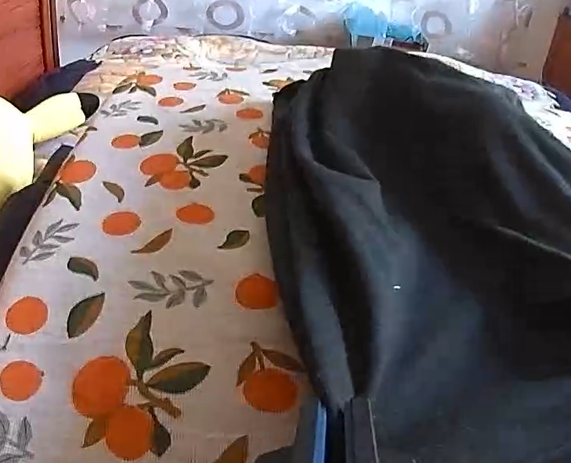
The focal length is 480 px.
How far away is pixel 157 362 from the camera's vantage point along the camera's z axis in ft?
0.593

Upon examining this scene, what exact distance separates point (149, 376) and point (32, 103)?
892 mm

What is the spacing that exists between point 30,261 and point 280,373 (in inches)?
5.35

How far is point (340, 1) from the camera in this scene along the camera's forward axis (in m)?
1.934

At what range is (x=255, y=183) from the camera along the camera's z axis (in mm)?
286

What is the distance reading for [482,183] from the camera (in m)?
0.241

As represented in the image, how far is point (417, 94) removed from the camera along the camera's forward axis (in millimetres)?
290

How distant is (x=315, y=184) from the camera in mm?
239

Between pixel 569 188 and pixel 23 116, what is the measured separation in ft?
2.060

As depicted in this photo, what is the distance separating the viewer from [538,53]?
2015 mm

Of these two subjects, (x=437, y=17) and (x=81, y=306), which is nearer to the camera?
(x=81, y=306)

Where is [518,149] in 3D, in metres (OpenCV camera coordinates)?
(0.127, -0.049, 0.246)

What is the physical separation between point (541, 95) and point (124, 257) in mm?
1523

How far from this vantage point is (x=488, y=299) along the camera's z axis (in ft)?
0.652

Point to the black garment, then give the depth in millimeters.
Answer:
(473, 256), 215 millimeters

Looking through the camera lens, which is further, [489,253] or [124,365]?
[489,253]

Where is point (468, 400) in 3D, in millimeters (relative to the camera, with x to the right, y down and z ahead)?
(67, 62, 163)

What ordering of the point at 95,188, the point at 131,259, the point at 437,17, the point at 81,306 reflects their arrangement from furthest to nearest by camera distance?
the point at 437,17
the point at 95,188
the point at 131,259
the point at 81,306

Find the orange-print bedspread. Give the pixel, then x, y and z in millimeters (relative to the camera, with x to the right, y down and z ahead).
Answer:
(128,318), at (-67, 35, 197)
